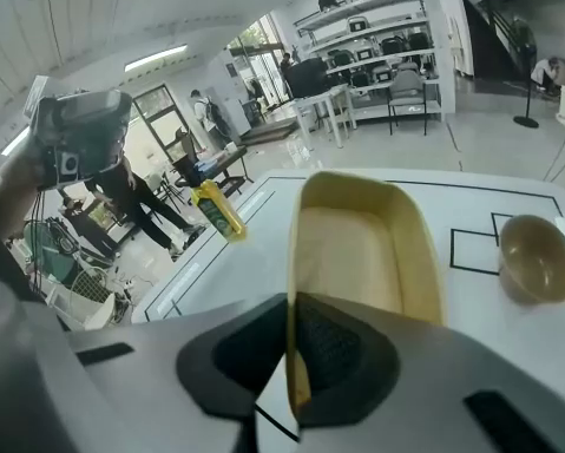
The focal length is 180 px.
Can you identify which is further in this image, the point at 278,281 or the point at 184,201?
the point at 184,201

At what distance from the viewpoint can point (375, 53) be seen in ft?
5.450

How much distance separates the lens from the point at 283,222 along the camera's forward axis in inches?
14.77

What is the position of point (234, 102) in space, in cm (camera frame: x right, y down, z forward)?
(-145.8, -357.3, 435.0)

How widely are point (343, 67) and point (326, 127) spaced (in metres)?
1.045

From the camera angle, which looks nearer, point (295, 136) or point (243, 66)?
point (295, 136)

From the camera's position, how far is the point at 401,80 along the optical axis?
1575 mm

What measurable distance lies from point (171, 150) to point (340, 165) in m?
4.444

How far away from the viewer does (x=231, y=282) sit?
0.321 meters

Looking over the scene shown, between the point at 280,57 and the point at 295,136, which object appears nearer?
the point at 295,136

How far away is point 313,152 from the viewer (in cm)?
248.6

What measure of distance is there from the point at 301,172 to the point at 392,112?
2.808m

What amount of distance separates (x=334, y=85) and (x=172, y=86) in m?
4.082

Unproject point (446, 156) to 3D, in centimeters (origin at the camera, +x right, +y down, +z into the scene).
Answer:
(164.1, -66.2, 128.2)

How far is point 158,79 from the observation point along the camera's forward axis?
121.42 inches

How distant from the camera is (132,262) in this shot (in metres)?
2.621

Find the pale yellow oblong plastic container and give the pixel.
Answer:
(359, 242)

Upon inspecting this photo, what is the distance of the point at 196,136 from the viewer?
421.4 centimetres
